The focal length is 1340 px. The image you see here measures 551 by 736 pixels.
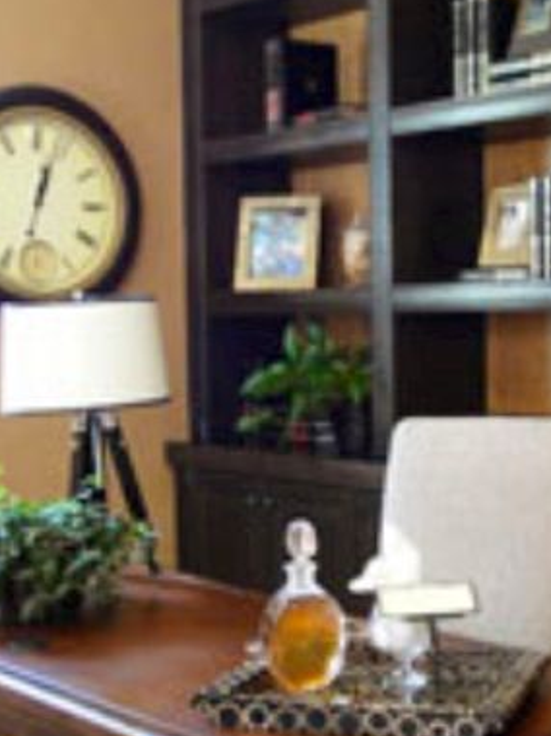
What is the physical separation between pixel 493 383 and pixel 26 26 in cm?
176

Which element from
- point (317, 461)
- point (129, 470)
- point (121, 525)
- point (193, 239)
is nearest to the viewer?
point (121, 525)

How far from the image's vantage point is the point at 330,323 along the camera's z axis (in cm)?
442

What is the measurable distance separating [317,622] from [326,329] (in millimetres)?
2652

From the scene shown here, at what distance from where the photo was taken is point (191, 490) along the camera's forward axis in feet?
14.3

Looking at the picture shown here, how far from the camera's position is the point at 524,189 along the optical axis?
367 cm

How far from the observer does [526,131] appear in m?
3.67

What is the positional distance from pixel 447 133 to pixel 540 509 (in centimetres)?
159

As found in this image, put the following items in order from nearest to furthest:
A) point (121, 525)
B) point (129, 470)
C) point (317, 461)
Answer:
point (121, 525) < point (129, 470) < point (317, 461)

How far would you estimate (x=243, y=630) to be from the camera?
232cm

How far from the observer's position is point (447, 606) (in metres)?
1.74

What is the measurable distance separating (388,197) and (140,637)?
5.92 ft

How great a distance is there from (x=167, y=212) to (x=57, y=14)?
69cm

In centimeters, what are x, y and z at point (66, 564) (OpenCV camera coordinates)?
(-37, 35, 242)

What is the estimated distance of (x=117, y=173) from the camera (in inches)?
171

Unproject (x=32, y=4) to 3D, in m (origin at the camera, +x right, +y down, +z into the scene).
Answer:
(-0.72, -1.09, 4.19)

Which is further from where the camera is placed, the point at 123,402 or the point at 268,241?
the point at 268,241

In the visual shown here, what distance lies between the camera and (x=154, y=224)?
4.46 m

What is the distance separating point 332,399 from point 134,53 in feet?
4.41

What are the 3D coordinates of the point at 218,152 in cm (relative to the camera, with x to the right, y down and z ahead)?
(-18, -69, 438)

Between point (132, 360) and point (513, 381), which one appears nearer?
point (132, 360)

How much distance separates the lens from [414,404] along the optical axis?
378 centimetres

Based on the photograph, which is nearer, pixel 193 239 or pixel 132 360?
pixel 132 360
